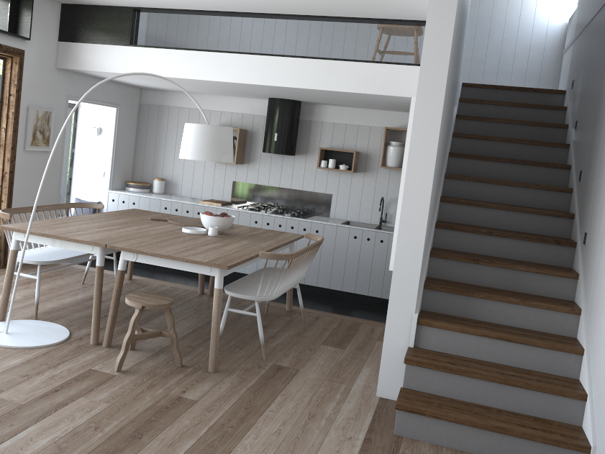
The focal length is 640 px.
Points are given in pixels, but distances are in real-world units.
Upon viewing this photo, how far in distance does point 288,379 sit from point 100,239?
66.3 inches

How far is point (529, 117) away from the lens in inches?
247

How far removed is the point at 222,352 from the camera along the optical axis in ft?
15.7

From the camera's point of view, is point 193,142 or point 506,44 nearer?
point 193,142

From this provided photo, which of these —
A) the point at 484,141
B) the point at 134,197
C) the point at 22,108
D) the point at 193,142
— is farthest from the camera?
the point at 134,197

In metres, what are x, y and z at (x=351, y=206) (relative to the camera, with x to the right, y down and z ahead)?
(0.61, -0.25, 7.98)

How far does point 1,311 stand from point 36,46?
3030 millimetres

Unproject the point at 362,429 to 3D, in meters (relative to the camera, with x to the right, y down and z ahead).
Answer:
(0.35, 1.17, 3.79)

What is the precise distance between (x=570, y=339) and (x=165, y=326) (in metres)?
3.02

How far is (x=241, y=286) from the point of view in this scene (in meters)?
4.97

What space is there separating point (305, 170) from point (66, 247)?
3998 millimetres

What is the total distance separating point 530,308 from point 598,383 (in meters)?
0.77

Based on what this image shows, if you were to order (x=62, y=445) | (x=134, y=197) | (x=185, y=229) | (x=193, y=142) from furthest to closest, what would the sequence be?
(x=134, y=197), (x=185, y=229), (x=193, y=142), (x=62, y=445)

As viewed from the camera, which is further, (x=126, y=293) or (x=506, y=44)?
(x=506, y=44)

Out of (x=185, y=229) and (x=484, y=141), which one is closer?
(x=185, y=229)

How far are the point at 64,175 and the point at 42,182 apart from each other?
12.8 feet

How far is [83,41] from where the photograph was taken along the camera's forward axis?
6615 millimetres

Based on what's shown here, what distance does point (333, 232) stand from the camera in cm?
748

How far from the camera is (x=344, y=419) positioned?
12.8 ft

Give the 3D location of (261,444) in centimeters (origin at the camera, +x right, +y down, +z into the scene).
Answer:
(-22, 115, 343)

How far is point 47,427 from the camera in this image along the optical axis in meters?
3.27

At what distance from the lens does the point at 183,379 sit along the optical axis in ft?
13.7

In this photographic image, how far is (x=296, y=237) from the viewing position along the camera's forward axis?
593 cm
